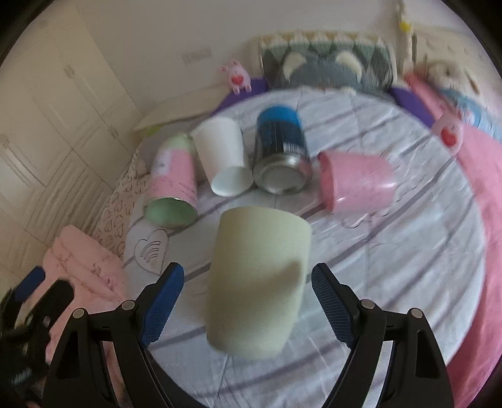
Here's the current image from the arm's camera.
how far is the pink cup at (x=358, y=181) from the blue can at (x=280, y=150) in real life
approximately 7.9 centimeters
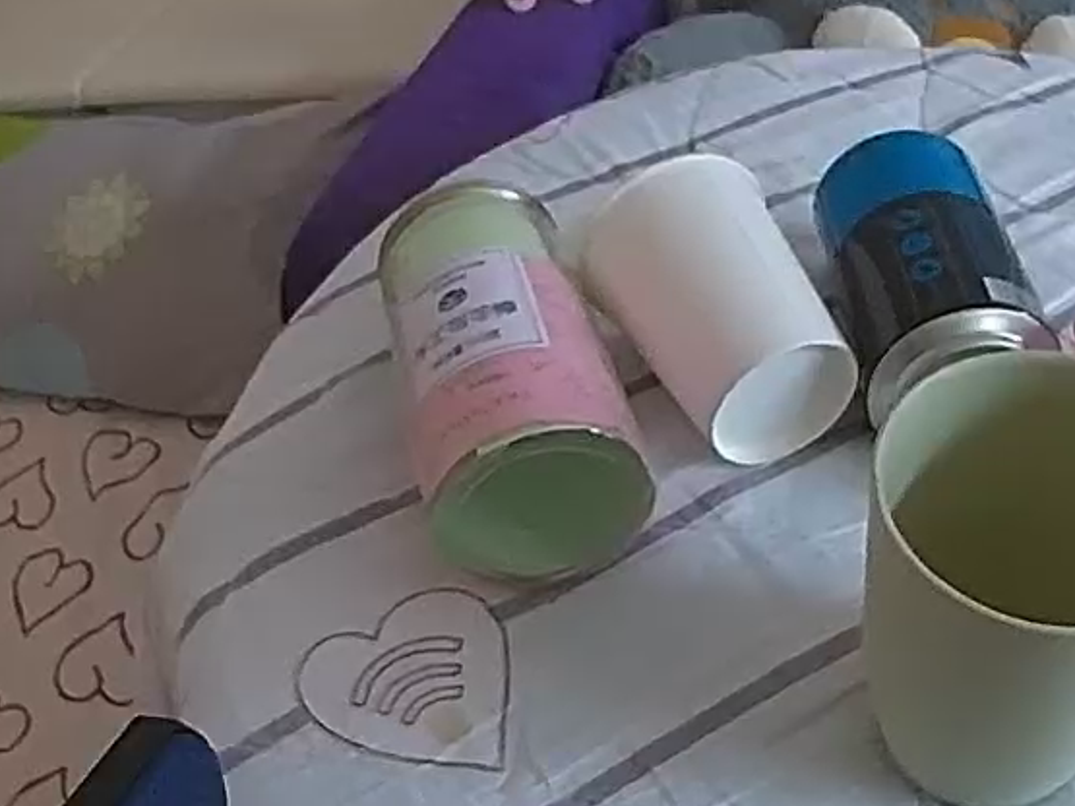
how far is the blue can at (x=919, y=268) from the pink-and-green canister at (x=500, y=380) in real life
approximately 13.4 centimeters
